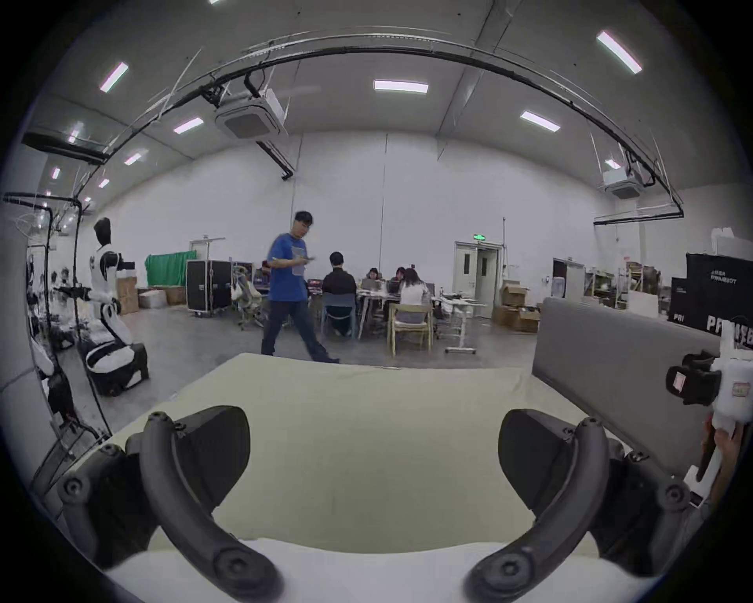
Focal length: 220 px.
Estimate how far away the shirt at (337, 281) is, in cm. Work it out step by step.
Physical size ≈ 44.2 cm
Edges: (323, 281), (354, 281)
Size in pixels = 354 − 323 = 31 px
Distance = focal length × physical size ÷ size in pixels = 220 × 44.2 ÷ 31 = 313.7 cm
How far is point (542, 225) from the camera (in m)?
5.712
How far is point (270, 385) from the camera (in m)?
1.010
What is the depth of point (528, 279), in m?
5.946
